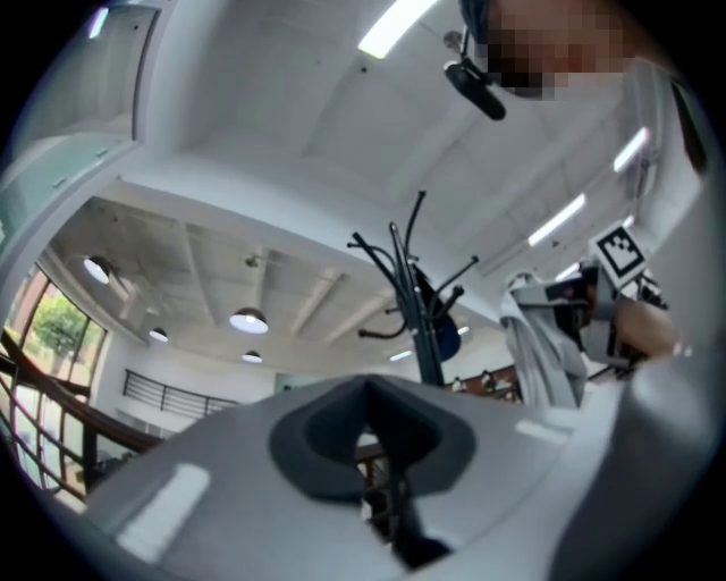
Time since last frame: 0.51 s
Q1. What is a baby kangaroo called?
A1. A joey.

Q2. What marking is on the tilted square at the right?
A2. It has a blocky black-and-white pattern, like a printed tracking marker.

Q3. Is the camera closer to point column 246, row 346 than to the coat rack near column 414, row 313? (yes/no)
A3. No.

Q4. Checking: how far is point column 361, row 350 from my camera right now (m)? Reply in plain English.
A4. Seen from the camera, point column 361, row 350 lies at a depth of 5.27 meters.

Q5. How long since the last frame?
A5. 0.51 s

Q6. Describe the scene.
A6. A fisheye view looks up into a bright indoor space with a white beamed ceiling, long strip lights and round hanging lamps. A dark stand with curved hooks rises in the middle, with railings and tall windows to the left. Part of a person is at the top, and a black-and-white square marker is on the right.

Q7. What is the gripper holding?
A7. Nothing that can be seen.

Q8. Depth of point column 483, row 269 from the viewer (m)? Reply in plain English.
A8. The depth at point column 483, row 269 is 2.68 meters.

